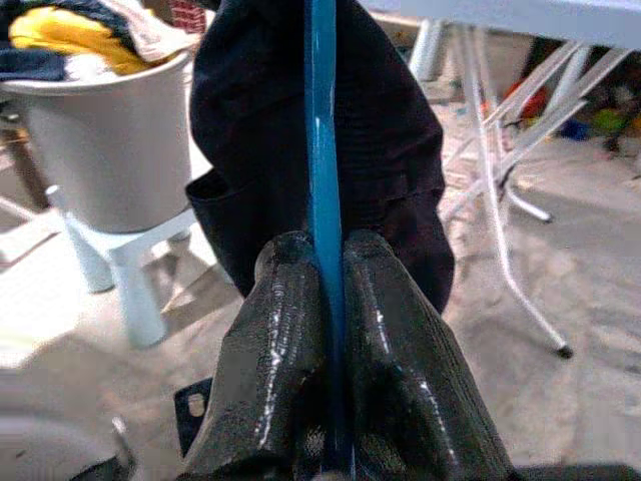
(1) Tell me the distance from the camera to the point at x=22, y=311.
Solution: roughly 99.8cm
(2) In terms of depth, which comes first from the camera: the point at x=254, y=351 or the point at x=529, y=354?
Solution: the point at x=254, y=351
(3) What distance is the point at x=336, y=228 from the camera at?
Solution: roughly 8.5cm
